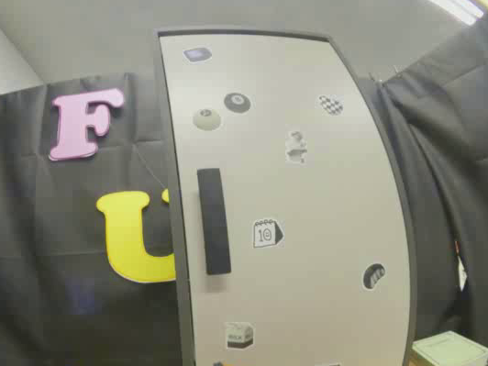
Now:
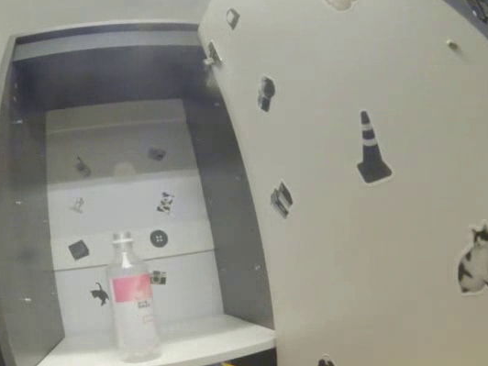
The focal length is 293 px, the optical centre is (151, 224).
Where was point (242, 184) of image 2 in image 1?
hidden
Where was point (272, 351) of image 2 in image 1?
hidden
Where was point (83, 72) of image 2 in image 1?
hidden
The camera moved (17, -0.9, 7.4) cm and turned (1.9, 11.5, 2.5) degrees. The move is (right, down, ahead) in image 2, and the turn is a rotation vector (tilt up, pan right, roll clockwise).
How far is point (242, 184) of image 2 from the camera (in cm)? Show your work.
Same point in image 1: hidden, so can't triangulate
Depth ≈ 47.1 cm
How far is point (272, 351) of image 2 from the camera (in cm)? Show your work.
Same point in image 1: hidden, so can't triangulate
Depth ≈ 37.4 cm
